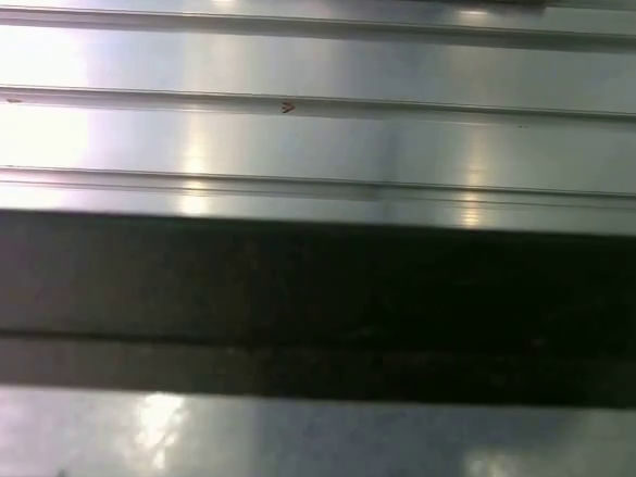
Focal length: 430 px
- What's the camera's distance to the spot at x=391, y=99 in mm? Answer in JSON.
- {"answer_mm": 215}
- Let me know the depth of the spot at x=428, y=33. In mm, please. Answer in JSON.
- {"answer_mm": 218}
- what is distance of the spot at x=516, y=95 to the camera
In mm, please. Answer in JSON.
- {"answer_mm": 216}
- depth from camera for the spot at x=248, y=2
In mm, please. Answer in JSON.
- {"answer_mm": 213}
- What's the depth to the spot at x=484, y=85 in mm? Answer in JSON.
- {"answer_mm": 216}
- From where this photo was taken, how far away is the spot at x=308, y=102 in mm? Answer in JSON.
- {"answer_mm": 215}
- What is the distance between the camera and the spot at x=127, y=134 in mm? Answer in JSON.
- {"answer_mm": 211}
